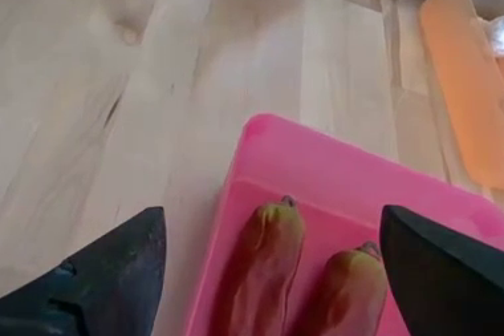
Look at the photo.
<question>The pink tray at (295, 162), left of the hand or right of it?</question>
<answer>right</answer>
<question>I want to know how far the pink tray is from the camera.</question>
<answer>287 mm</answer>
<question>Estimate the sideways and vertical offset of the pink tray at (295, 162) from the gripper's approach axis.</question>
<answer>34 mm right; 49 mm down</answer>
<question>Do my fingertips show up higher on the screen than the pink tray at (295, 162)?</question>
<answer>no</answer>
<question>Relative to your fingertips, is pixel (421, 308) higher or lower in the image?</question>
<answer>lower</answer>
